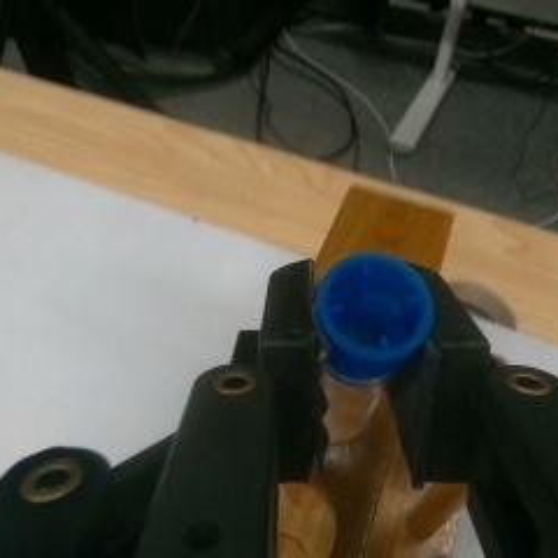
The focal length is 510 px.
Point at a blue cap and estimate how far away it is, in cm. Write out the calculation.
Position in the image: (375, 312)
Edge pixels: (374, 254), (374, 380)
Apparent size = 380 - 254 = 126 px
True size ≈ 2.0 cm
Distance = focal length * true size / apparent size = 510 * 2.0 / 126 = 8.1 cm
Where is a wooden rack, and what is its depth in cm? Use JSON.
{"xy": [389, 233], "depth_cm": 15.5}
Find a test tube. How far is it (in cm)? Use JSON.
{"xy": [349, 403], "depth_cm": 8.5}
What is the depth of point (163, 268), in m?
0.252
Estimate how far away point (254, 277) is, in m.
0.250
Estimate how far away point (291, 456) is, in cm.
7.9
